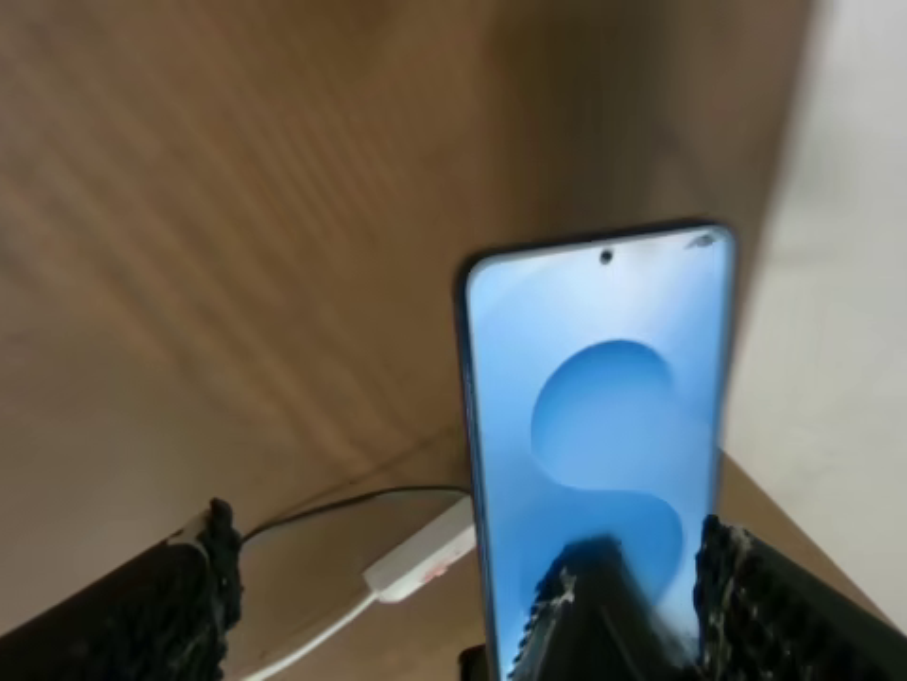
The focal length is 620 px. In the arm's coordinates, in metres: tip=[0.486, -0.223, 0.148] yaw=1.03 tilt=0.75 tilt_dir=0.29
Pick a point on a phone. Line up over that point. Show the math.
Phone: at (594, 313)
Going straight down, the gripper lands at: (163, 95)
Error right in the picture: about 0.065 m
Error up in the picture: about -0.024 m
Picture right, in the arm's axes = (cos(yaw), sin(yaw)) = (cos(1.03), sin(1.03)) = (0.515, 0.857)
Picture up, in the arm's axes = (-sin(yaw), cos(yaw)) = (-0.857, 0.515)
Move = error right * picture right + error up * picture up = 0.065 * (0.515, 0.857) + (-0.024) * (-0.857, 0.515) = (0.054, 0.043) m
Target = tip + move = (0.486, -0.223) + (0.054, 0.043) = (0.540, -0.180) m
Distance to move = sqrt(0.054^2 + 0.043^2) = 0.069 m
Already lined up (within 0.02 m)? 0.069 >= 0.02, so no
